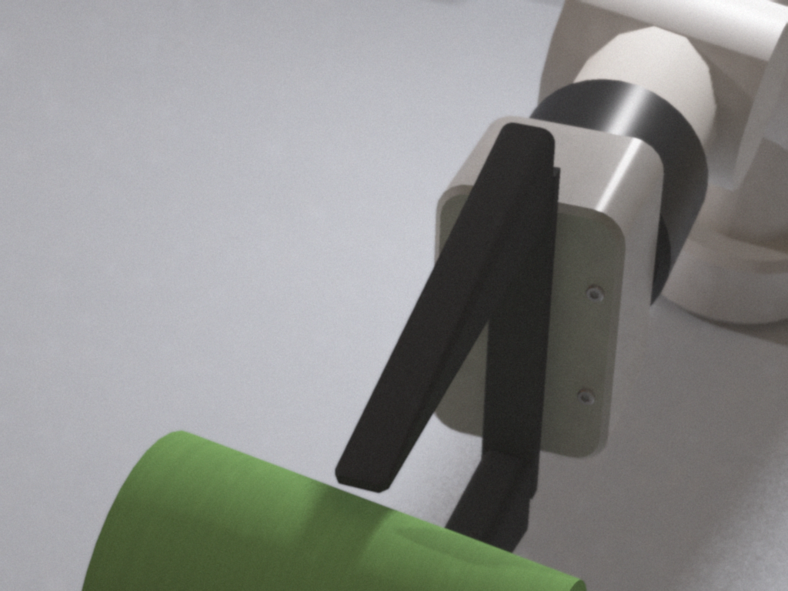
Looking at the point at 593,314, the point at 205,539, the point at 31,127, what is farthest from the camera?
the point at 31,127

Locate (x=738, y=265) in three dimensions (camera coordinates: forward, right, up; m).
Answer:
(0.917, 0.148, 0.013)

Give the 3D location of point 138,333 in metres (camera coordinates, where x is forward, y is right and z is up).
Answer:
(0.877, -0.105, -0.016)

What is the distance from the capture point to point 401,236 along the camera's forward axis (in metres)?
0.958

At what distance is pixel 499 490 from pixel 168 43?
1.731ft

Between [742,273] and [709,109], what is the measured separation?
0.816 ft

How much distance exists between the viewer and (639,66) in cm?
66.9

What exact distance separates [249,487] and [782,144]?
1.581 ft

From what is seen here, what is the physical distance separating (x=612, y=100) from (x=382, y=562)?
0.226 m

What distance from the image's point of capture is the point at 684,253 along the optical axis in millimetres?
924

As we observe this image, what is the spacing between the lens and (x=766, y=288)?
3.029 feet

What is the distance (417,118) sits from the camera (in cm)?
103.9

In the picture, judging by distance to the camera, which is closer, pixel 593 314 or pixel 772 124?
pixel 593 314

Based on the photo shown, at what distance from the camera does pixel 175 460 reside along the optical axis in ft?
1.551

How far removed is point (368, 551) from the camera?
457 mm

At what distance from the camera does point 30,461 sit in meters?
0.807

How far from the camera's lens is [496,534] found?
1.891ft

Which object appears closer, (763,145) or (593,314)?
(593,314)

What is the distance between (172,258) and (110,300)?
0.136 feet

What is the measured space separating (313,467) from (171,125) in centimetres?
24.3

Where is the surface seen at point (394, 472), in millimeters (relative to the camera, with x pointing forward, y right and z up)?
(465, 0, -38)

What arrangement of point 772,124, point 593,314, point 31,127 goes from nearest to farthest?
point 593,314
point 772,124
point 31,127
